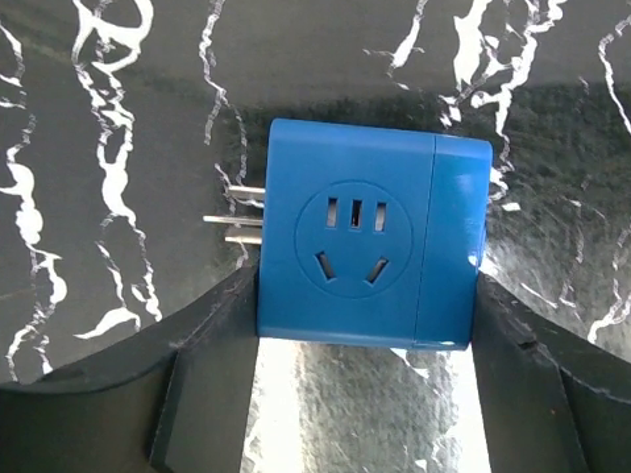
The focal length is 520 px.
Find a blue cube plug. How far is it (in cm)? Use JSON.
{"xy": [374, 228], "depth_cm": 13.6}
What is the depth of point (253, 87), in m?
0.185
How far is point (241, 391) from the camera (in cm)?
12.0
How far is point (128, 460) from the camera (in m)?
0.065
